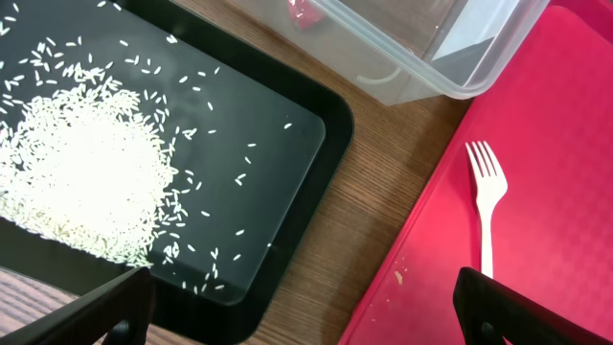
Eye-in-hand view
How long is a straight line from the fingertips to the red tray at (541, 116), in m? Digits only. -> 0.295
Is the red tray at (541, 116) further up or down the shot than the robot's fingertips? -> up
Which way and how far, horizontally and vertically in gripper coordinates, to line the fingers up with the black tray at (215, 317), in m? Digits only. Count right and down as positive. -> (-0.066, 0.123)
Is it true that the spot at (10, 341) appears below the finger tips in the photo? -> yes
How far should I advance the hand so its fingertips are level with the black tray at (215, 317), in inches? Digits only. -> 3.4
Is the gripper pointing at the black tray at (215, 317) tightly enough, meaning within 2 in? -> no
